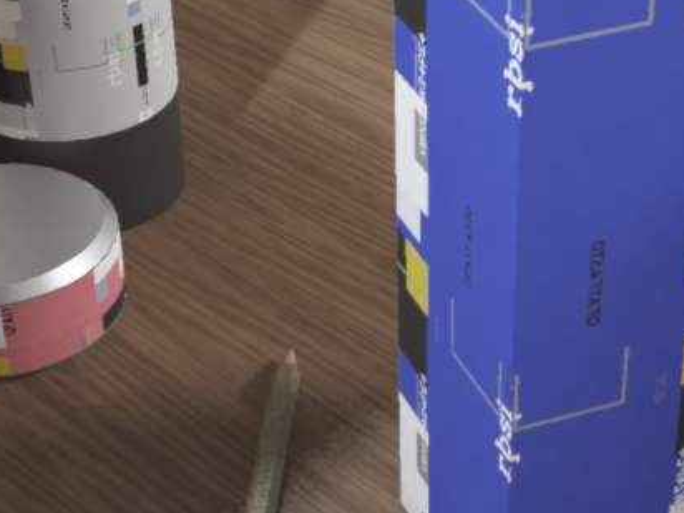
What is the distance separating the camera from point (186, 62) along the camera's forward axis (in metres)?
0.76

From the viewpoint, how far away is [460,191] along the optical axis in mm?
428

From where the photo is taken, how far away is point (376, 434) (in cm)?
55.5

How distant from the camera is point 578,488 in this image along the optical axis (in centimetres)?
44.8

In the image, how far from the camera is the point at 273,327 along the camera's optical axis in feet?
1.98

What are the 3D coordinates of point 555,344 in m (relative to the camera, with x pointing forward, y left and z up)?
(0.421, -0.048, -0.020)

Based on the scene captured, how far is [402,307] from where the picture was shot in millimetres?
487

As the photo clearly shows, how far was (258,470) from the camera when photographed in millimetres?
529

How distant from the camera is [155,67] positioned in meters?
0.64

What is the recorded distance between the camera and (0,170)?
24.59 inches
